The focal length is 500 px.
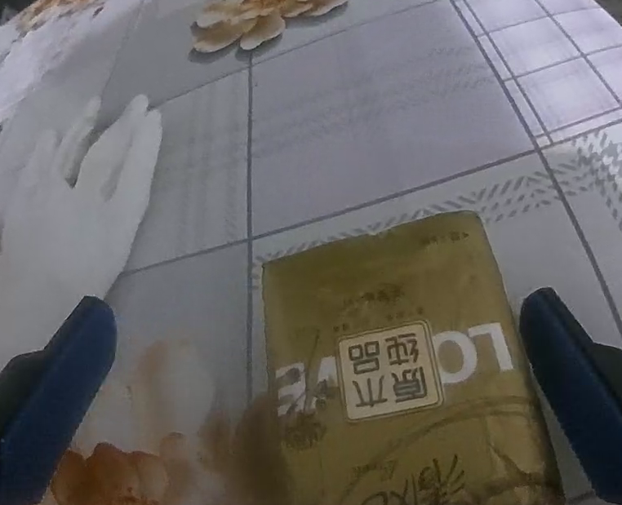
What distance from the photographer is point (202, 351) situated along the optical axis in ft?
0.485

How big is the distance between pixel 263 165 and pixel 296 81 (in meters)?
0.044

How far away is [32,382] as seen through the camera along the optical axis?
73mm

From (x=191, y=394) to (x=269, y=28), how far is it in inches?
6.85

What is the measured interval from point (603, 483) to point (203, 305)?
123mm

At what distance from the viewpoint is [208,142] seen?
7.79 inches

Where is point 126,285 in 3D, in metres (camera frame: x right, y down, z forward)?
(-0.066, 0.014, 0.173)

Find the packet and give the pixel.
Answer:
[405, 387]

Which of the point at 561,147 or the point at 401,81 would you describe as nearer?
the point at 561,147

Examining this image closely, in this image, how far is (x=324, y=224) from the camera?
0.156 meters

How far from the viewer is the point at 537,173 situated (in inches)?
5.34

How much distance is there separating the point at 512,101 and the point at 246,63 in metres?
0.124

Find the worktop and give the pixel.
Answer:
(388, 86)

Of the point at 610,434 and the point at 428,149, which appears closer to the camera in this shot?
the point at 610,434

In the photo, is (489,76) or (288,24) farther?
(288,24)

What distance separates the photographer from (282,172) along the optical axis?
0.174 meters

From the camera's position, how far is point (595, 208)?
123mm

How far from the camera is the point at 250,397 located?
0.442 ft

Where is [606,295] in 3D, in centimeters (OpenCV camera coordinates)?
(7.4, 1.4, 11.1)
